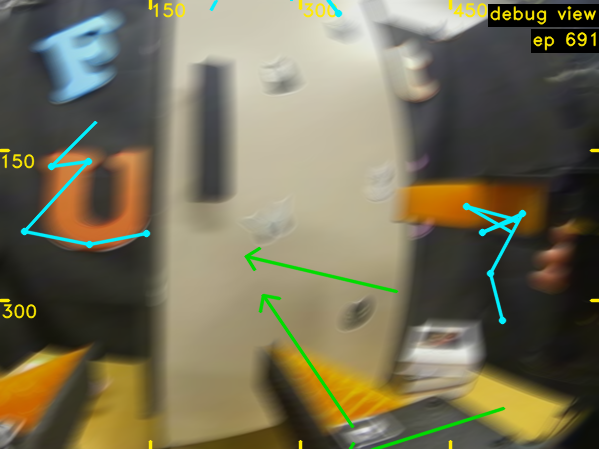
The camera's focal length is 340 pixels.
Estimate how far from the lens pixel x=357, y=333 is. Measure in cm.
about 49.8 cm

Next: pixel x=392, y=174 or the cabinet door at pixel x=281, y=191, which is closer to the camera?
the cabinet door at pixel x=281, y=191

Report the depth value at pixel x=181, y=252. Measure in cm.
about 32.4 cm

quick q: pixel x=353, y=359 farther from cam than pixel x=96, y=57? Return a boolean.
false

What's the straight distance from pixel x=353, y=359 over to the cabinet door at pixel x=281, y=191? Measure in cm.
about 33.0 cm

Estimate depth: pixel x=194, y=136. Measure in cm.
about 32.5 cm

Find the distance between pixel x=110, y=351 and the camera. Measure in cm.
about 80.9 cm

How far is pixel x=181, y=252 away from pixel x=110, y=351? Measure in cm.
about 75.5 cm

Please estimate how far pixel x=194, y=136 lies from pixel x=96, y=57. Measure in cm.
about 89.7 cm

